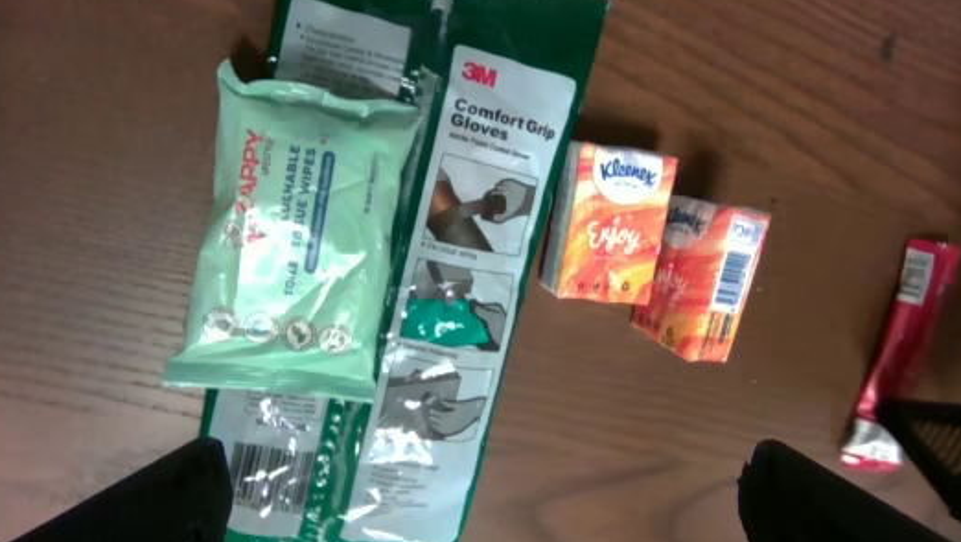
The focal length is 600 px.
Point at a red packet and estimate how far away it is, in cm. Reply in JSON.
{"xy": [871, 452], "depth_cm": 40.5}
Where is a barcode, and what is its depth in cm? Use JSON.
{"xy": [269, 471], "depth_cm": 27.4}
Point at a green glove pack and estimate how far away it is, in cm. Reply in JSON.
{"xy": [416, 10], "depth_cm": 25.2}
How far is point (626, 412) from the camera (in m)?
0.34
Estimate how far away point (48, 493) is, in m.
0.26
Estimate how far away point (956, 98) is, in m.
0.36
